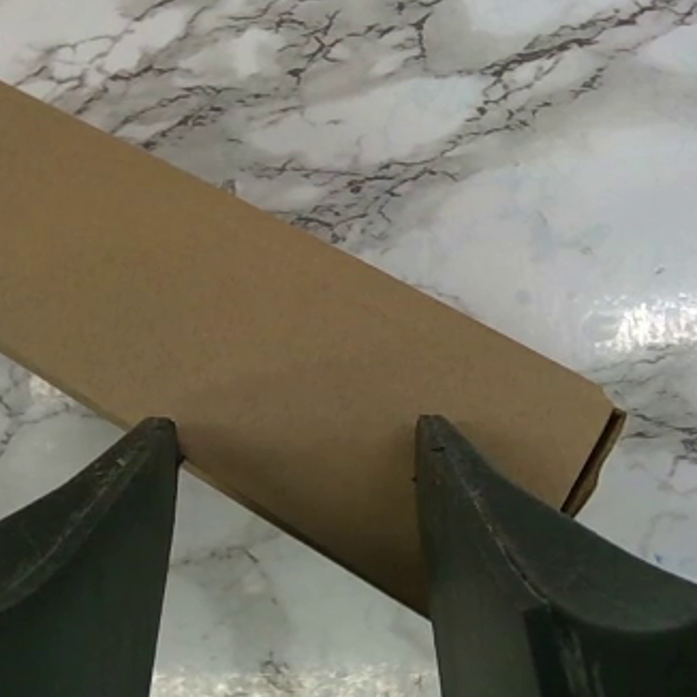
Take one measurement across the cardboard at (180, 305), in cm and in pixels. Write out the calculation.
Actual size ≈ 4.9 cm
Edges: (117, 420), (238, 202)
Apparent size = √((238 - 117)² + (420 - 202)²) = 249 px
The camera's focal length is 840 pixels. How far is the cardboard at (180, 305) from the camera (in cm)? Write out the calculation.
Distance from the camera = focal length · actual size / apparent size = 840 · 4.9 / 249 = 16.5 cm
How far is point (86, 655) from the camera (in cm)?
9.4
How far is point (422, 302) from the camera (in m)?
0.159
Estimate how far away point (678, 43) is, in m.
0.244
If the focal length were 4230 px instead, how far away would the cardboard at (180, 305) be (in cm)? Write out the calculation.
Distance from the camera = focal length · actual size / apparent size = 4230 · 4.9 / 249 = 83.2 cm
